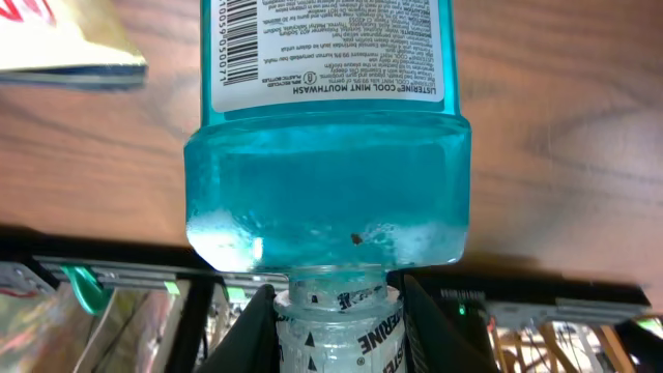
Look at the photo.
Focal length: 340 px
> What depth would a depth sensor at the camera report for the bottle at (x=325, y=176) in mm?
Its depth is about 76 millimetres.
> What depth would a depth sensor at the camera report for pixel (x=300, y=60) in mm?
Its depth is about 80 millimetres.
> What depth would a depth sensor at the camera report for pixel (x=276, y=343) in mm?
Its depth is about 83 millimetres.
